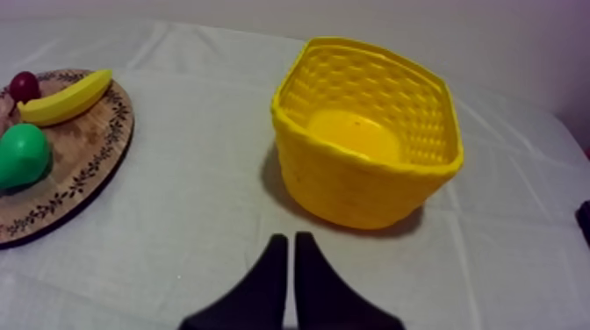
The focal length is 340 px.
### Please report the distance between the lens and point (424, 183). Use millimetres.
about 271 millimetres

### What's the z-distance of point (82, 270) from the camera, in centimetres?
about 24 centimetres

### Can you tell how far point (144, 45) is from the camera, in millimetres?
about 510 millimetres

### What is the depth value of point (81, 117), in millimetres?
about 360 millimetres

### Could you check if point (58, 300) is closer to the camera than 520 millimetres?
yes

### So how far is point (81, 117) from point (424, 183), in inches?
about 16 inches

